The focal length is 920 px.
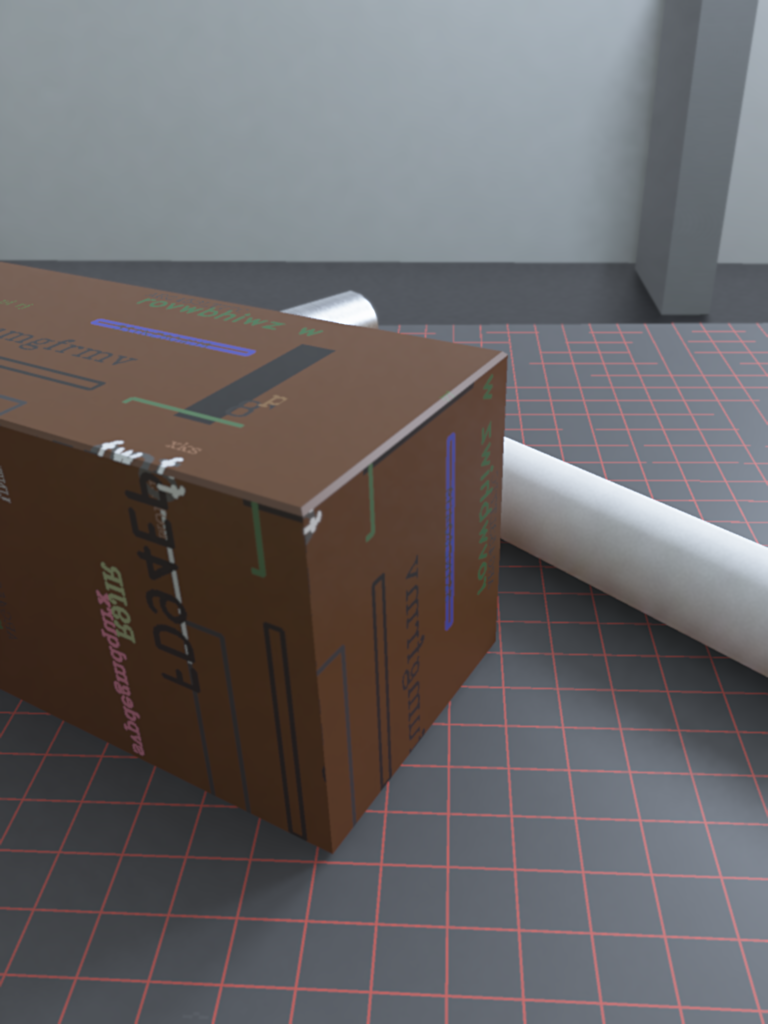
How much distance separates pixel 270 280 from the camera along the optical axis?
9.923 feet

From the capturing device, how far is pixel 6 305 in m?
0.21

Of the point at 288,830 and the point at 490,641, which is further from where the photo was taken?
the point at 490,641

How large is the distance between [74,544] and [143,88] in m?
3.22

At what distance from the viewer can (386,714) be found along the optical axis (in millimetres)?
167

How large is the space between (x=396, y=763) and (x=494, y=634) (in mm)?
44

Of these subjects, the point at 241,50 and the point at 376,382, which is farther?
the point at 241,50

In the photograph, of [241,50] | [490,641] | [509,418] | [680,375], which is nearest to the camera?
[490,641]

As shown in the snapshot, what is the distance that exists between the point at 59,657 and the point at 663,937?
4.74 inches

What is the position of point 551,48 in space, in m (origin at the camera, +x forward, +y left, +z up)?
(2.777, -0.508, 1.405)

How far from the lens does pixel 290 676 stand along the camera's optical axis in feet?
0.47

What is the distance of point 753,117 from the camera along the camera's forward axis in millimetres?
2807

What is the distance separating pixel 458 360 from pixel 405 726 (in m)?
0.07

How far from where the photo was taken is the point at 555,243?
3073mm

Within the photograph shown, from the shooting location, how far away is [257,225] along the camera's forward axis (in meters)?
3.16

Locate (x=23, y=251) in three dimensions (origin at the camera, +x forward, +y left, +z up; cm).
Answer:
(331.5, 130.4, 94.2)

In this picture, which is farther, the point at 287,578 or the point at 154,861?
the point at 154,861

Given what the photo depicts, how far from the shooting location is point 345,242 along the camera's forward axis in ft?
10.36

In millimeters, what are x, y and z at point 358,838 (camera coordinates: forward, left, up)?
(165, 5, -59)

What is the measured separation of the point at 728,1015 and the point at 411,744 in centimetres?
7.0

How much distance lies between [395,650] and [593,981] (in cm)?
6.1

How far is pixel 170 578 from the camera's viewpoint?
0.15 metres

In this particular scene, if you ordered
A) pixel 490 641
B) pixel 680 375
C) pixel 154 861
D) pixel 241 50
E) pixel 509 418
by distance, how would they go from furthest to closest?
pixel 241 50 > pixel 680 375 > pixel 509 418 > pixel 490 641 > pixel 154 861
